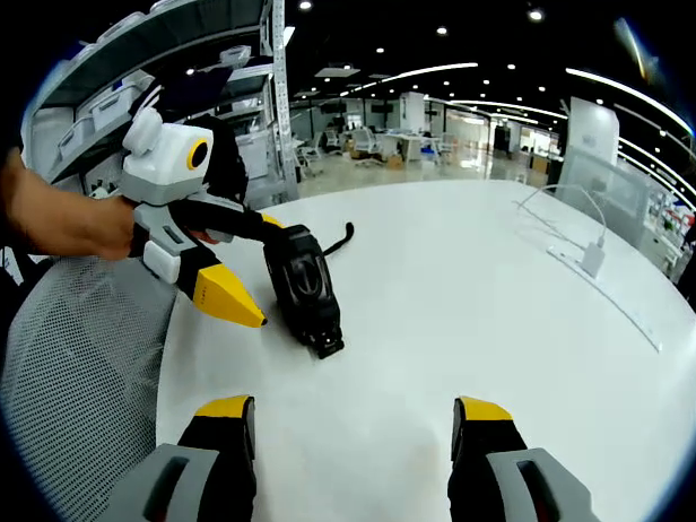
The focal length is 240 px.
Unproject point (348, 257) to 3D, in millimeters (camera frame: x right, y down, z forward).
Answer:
(1, -5, 317)

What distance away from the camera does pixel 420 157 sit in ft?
14.694

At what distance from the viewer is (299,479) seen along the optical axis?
0.330 ft

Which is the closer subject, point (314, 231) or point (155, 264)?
point (155, 264)

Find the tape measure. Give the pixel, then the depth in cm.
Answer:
(303, 288), 17.8 cm

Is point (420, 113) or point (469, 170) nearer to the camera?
point (469, 170)

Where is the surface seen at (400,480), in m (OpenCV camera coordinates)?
(0.031, 0.133, 0.097)

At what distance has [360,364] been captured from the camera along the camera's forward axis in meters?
0.179

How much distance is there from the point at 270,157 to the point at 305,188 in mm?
2285

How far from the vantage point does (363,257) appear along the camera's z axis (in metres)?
0.315

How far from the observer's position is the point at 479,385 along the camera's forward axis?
0.148 m

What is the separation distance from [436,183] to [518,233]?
0.343m

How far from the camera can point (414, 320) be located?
21.6cm

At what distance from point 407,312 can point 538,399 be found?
153mm

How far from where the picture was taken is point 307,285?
179 millimetres

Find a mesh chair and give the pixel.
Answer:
(80,367)

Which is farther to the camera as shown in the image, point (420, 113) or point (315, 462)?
point (420, 113)

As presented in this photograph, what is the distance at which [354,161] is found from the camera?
4.658 metres

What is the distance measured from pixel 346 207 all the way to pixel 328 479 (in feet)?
1.488
